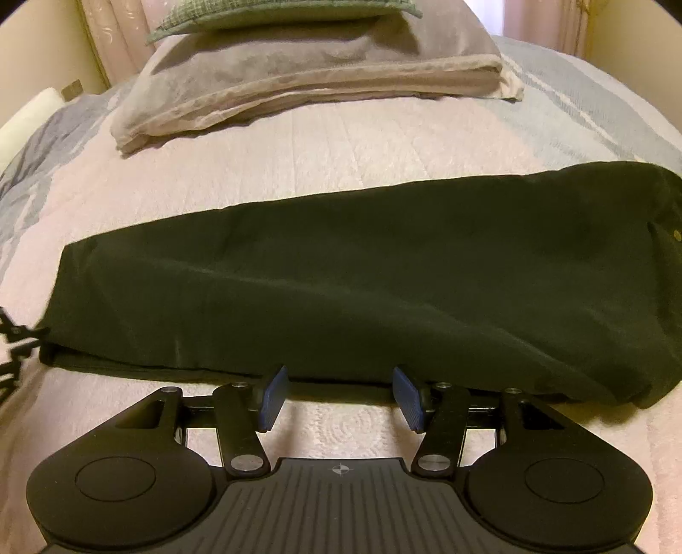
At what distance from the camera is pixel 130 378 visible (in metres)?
0.209

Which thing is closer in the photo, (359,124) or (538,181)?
(538,181)

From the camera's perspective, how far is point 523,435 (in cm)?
6.0

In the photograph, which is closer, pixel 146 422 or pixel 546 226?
pixel 146 422

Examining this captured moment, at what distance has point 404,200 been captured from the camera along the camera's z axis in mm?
244

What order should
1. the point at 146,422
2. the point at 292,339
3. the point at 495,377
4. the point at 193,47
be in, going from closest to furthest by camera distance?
the point at 146,422
the point at 495,377
the point at 292,339
the point at 193,47

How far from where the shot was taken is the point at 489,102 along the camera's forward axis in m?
0.395

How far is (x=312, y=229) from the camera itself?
24.3 centimetres

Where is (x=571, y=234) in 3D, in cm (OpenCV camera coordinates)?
(20.9, -5.4, 21.3)

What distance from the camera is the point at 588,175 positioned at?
20.5 centimetres

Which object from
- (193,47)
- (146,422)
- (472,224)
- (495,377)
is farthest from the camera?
(193,47)

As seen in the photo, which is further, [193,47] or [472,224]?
[193,47]

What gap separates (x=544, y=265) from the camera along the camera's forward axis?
0.209 meters

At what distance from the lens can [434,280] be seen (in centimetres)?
21.3

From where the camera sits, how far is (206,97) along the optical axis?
1.221 ft

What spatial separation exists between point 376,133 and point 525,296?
0.271 meters

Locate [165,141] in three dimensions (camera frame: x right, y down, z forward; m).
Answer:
(-0.287, -0.262, 0.430)

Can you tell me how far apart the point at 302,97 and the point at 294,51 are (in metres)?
0.078

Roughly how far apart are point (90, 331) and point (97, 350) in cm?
2.0

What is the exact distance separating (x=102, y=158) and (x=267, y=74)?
39.0cm

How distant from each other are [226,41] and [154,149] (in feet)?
0.705

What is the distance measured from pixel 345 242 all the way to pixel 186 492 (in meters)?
0.209

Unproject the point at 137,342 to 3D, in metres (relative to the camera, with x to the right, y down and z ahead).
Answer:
(-0.154, 0.037, 0.208)
